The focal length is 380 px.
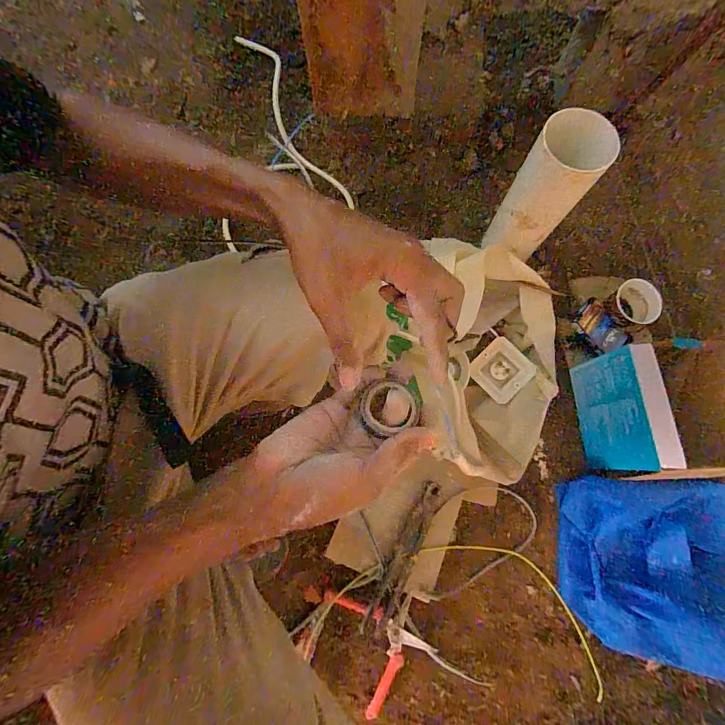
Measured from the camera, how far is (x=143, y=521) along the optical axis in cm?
38.1

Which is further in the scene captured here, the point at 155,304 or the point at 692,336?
the point at 692,336

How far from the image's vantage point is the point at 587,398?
1.928ft

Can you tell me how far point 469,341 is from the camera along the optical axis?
0.600 metres

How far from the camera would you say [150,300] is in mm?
417

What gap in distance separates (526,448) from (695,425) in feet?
1.280

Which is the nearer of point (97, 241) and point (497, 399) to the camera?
point (97, 241)

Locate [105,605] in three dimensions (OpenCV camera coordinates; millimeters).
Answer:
(-205, 195, 341)

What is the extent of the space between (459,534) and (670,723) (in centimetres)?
39.6

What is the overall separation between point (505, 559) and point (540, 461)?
0.168 metres

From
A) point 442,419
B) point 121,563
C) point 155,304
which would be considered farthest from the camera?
point 442,419

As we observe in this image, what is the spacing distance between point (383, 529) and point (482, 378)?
29.0 centimetres

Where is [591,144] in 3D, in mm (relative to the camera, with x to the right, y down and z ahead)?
(257, -243, 393)

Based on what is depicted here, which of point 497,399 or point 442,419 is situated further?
point 497,399

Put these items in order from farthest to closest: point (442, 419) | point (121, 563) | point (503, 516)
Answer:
point (503, 516) → point (442, 419) → point (121, 563)

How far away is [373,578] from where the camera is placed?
0.590 metres

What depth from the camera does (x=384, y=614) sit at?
1.931 ft

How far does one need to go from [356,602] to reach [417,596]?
0.093m

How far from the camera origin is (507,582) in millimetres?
611

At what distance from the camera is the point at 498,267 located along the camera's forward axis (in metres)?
0.584

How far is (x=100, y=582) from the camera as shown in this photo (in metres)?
0.349

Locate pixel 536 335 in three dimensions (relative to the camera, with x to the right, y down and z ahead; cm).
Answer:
(28.2, -4.4, 59.0)

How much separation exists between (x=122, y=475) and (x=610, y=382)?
613 mm
